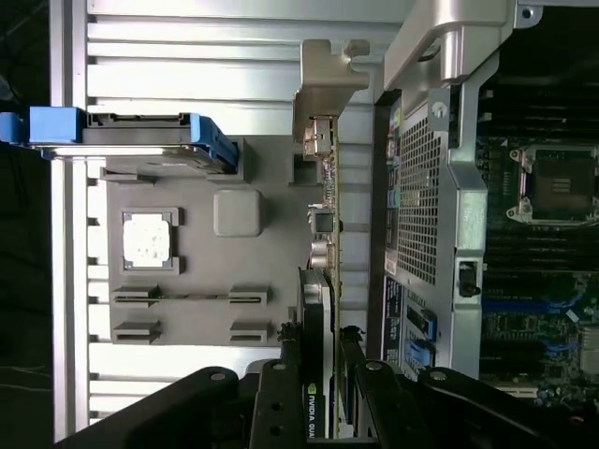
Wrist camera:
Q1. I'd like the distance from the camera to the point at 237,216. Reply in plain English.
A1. The camera is 22.4 cm from the point at 237,216.

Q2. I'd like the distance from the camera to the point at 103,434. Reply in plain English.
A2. The camera is 7.5 cm from the point at 103,434.

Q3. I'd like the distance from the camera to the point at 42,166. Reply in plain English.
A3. The camera is 117.2 cm from the point at 42,166.

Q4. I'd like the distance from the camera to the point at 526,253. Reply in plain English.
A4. The camera is 35.1 cm from the point at 526,253.

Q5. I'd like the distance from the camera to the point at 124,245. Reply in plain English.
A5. The camera is 34.9 cm from the point at 124,245.

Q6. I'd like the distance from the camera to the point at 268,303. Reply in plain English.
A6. The camera is 35.7 cm from the point at 268,303.

